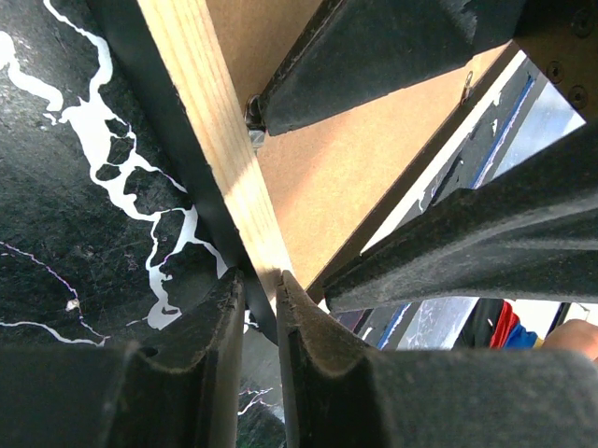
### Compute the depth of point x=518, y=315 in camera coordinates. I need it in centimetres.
116.8 cm

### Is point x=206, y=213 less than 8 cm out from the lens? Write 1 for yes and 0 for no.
0

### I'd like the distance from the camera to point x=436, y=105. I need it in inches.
9.2 in

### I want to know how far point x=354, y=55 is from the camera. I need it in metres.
0.109 m

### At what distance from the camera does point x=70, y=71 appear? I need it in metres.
0.084 m

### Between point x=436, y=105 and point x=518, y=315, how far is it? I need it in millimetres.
1121 mm

